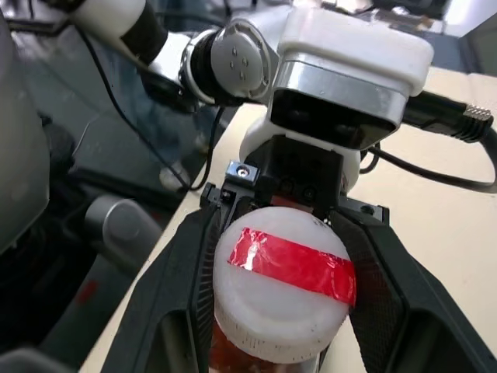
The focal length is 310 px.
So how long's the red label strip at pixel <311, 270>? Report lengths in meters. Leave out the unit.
0.031

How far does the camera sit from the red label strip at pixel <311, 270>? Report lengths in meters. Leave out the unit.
0.073

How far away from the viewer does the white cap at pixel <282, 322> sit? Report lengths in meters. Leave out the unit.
0.072

